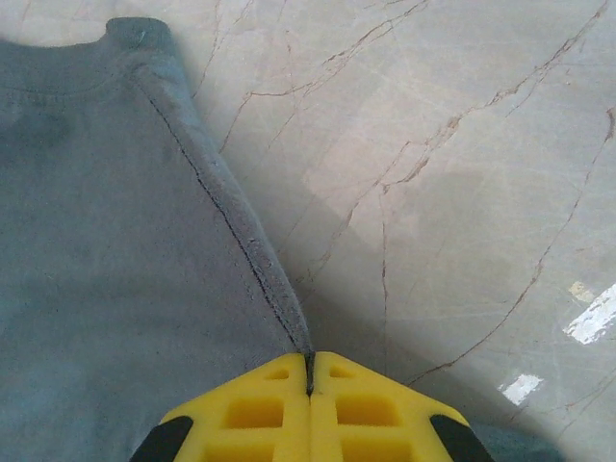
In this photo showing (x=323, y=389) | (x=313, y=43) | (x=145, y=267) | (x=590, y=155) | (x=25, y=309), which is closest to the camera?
(x=323, y=389)

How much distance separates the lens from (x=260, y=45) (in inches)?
6.21

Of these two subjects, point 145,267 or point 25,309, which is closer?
point 145,267

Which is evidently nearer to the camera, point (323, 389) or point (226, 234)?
point (323, 389)

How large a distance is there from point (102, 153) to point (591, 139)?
205 mm

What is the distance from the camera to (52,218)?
0.657 ft

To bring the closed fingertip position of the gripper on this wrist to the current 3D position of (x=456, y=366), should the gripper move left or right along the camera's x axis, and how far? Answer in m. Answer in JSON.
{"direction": "right", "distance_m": 0.056}

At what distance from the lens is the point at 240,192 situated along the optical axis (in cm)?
16.3

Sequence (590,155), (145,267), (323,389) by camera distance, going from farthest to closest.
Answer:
(145,267)
(590,155)
(323,389)

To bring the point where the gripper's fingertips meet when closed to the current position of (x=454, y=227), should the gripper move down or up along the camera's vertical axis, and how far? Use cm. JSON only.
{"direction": "up", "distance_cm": 3.7}

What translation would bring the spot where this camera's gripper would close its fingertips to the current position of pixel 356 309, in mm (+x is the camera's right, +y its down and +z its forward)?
(20, -4, 59)

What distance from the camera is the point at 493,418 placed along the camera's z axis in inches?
5.41

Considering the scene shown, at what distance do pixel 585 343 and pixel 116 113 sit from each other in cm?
21.7

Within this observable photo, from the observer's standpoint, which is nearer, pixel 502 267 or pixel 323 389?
pixel 323 389

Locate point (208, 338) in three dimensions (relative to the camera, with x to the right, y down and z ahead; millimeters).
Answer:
(-43, 48, 170)

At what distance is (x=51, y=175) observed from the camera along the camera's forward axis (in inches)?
7.86

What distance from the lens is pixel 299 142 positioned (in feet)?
0.509

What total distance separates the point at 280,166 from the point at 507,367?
115 millimetres

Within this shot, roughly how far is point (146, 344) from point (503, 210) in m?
0.167

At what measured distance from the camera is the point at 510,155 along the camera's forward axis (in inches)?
5.12

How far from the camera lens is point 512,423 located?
5.33 inches

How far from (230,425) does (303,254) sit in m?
0.094

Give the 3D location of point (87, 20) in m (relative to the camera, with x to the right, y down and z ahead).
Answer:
(-0.108, -0.106, 0.188)

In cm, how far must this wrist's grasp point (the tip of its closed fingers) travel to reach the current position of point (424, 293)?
6.8

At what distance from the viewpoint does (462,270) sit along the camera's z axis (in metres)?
0.138

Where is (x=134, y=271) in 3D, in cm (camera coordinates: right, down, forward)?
(-8.2, 1.9, 18.2)

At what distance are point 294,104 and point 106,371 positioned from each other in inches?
6.35
